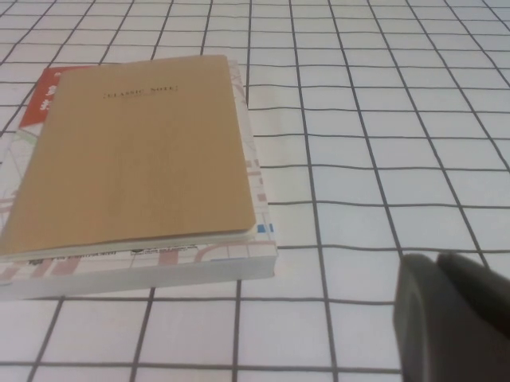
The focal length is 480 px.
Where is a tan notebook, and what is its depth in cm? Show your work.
Location: (135, 152)
Endpoints: (29, 165), (240, 146)
Apparent span = √((240 - 29)² + (165 - 146)²) = 212 px
Actual span ≈ 13.9 cm
Depth = focal length · actual span / apparent span = 480 · 13.9 / 212 = 31.5 cm
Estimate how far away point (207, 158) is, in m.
0.313
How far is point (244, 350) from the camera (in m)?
0.242
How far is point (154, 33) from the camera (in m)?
0.526
